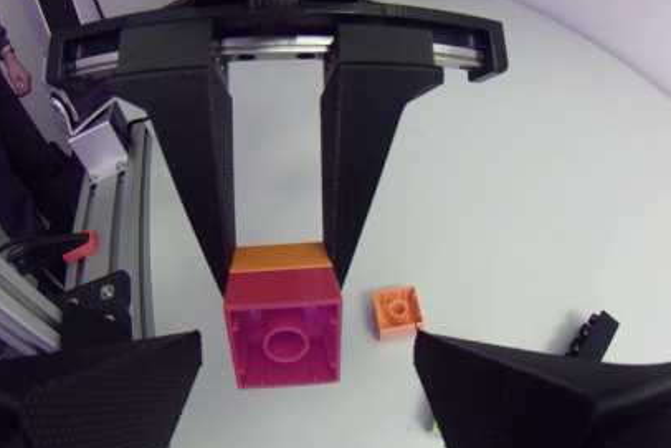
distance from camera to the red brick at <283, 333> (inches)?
I'd say 5.0 in.

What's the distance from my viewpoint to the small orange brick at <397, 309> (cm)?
It's about 26.3 cm away.

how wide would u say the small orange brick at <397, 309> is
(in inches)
Close to 1.3 in.

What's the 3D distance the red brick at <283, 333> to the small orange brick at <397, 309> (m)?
Around 0.154 m, point to point.

